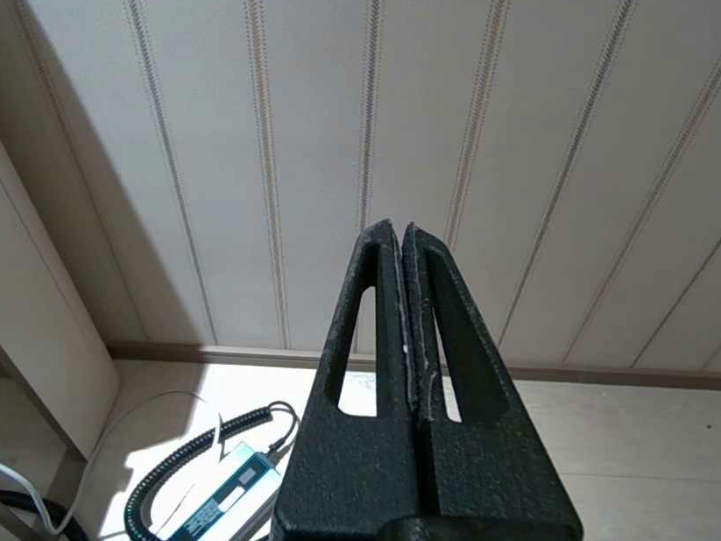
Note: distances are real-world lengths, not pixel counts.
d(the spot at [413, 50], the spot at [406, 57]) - 9 mm
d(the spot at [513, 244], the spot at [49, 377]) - 514 mm
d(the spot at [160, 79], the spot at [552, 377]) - 598 mm
